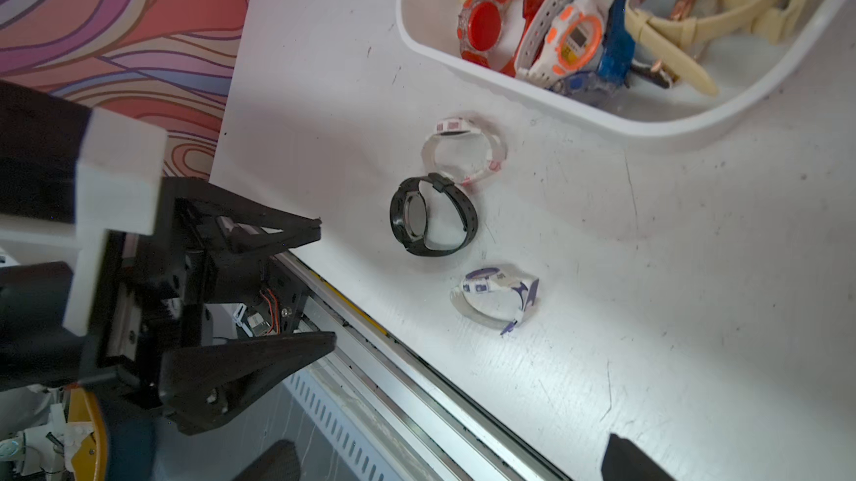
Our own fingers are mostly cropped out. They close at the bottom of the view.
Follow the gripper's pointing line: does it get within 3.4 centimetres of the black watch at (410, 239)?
Nope.
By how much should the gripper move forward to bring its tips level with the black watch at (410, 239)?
~19.6 centimetres.
